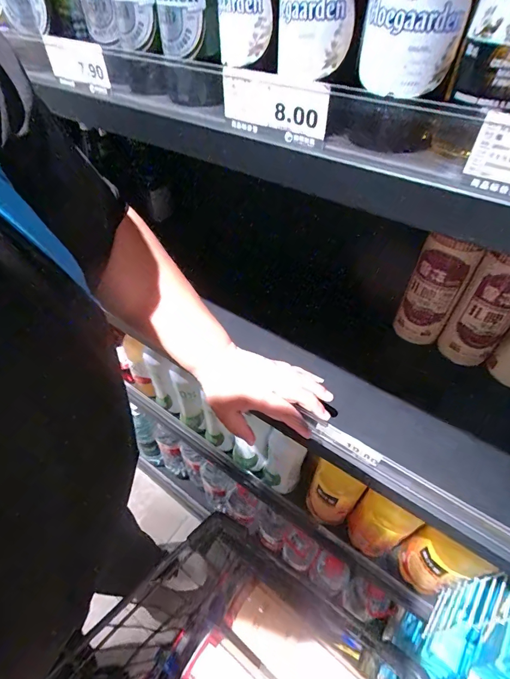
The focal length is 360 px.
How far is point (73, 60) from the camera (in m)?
0.35
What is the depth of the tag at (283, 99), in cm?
26.5
